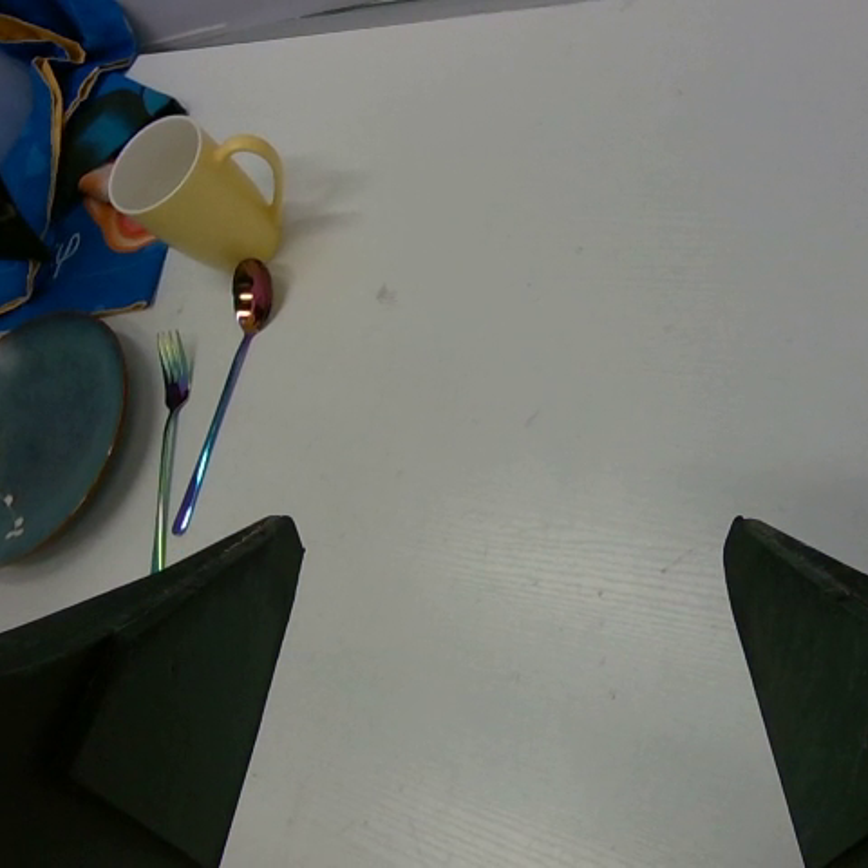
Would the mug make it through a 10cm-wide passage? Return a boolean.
True
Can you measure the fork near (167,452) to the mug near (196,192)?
Approx. 18.7cm
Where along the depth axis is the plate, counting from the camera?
Approx. 57.4cm
